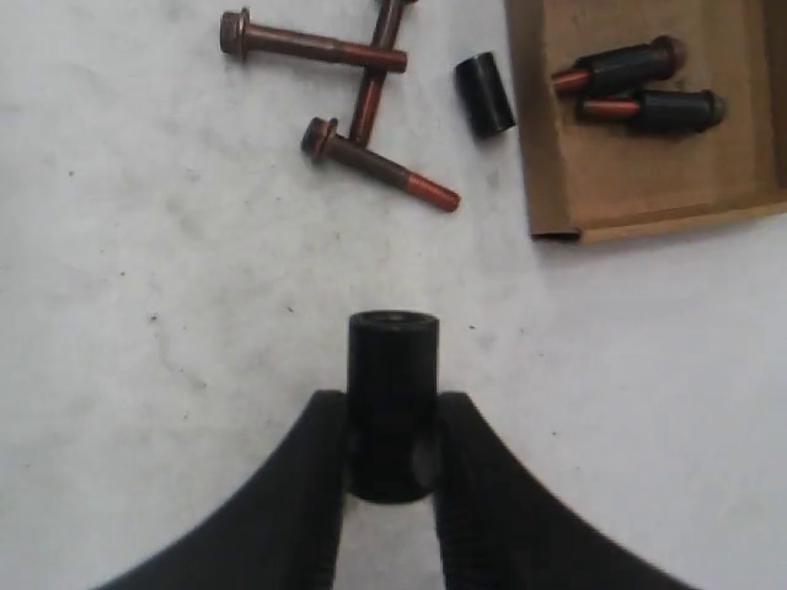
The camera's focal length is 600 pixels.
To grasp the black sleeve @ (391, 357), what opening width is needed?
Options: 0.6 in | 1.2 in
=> 0.6 in
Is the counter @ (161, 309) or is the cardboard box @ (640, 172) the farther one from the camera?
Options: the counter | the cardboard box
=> the cardboard box
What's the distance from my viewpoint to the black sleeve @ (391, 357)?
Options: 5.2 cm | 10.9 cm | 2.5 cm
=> 10.9 cm
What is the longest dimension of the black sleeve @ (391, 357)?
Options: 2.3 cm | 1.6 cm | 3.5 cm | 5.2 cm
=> 3.5 cm
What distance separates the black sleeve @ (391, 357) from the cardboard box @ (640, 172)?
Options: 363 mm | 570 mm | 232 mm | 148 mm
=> 232 mm
